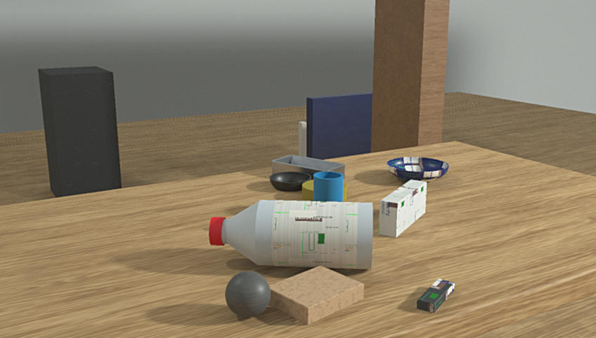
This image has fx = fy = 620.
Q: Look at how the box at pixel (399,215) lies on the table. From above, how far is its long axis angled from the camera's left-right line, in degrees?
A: 60
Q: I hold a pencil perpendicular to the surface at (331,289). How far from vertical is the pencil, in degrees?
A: 0
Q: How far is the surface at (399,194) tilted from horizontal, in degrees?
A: 0
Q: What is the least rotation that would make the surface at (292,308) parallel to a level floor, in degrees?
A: 90
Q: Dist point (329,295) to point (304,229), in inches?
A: 3
